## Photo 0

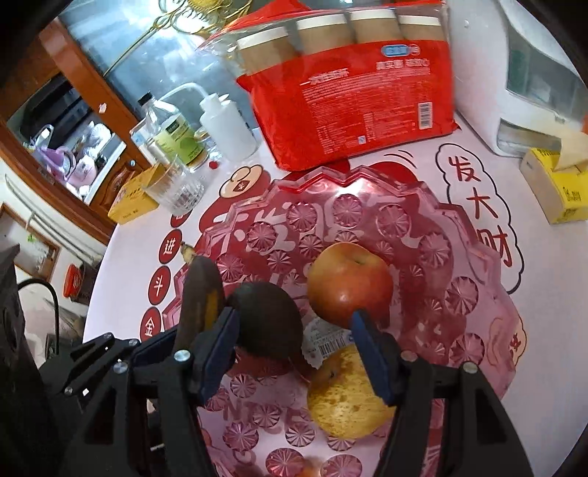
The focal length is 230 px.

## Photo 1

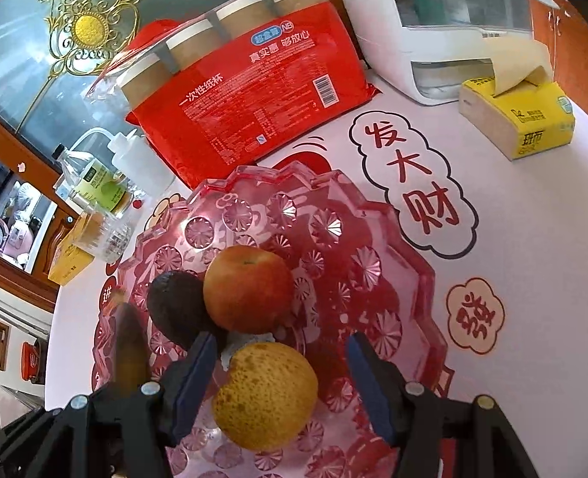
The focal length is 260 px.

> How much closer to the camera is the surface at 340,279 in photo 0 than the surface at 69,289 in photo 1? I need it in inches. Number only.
10.4
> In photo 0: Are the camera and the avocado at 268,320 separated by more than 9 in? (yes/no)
no
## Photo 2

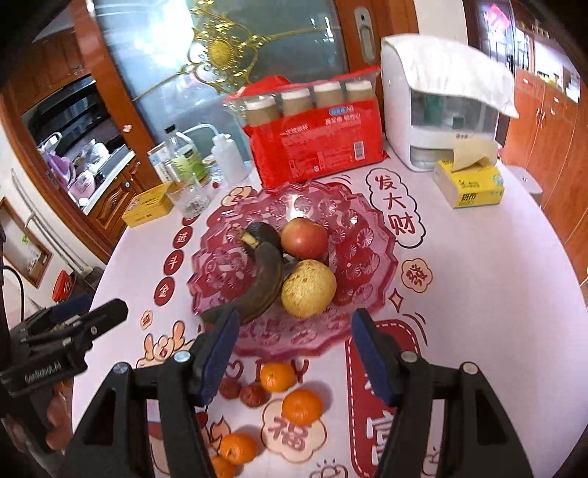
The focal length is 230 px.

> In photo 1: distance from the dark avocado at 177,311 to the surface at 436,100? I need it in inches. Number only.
14.4
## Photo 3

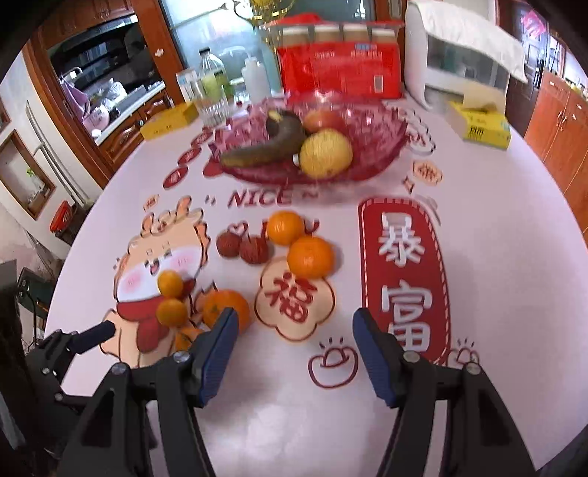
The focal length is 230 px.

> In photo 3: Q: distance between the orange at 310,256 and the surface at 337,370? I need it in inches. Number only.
4.2
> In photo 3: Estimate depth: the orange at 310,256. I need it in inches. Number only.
8.1
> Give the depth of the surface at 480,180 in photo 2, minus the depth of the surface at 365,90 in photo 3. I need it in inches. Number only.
-5.2
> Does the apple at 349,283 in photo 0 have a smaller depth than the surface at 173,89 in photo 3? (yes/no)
yes
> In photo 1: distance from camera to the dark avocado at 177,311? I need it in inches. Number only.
6.7
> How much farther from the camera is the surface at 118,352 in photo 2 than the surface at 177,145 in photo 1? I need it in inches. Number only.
1.7
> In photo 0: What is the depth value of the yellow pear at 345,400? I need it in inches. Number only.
4.3
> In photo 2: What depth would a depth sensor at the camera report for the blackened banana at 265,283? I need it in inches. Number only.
10.0
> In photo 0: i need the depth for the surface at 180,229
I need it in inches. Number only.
13.2
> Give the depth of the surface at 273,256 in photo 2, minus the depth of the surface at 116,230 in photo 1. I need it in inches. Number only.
-2.9
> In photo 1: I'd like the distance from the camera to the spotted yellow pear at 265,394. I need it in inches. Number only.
4.6
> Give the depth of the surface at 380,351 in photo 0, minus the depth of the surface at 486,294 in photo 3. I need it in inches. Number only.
-4.0
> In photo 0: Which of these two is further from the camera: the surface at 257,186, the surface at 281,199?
surface at 257,186
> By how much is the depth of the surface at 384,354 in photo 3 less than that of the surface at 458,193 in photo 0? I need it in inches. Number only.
5.3
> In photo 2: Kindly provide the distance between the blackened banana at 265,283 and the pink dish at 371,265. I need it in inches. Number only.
5.2
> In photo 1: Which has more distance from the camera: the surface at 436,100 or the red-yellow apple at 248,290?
surface at 436,100
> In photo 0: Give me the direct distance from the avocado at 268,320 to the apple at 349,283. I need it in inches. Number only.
2.3
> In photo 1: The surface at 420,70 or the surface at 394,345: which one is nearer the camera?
surface at 394,345
